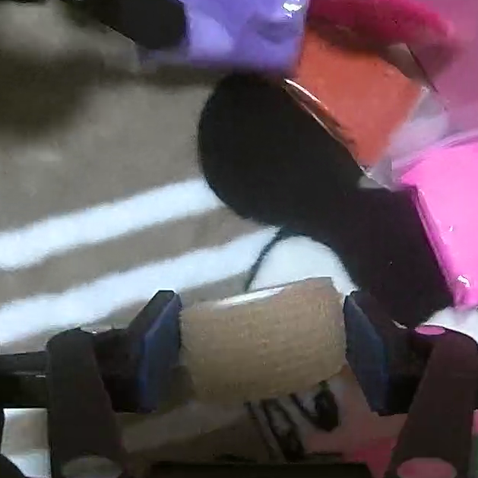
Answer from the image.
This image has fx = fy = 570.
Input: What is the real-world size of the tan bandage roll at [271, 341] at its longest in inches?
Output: 1.5 inches
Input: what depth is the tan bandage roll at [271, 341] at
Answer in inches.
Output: 4.9 inches
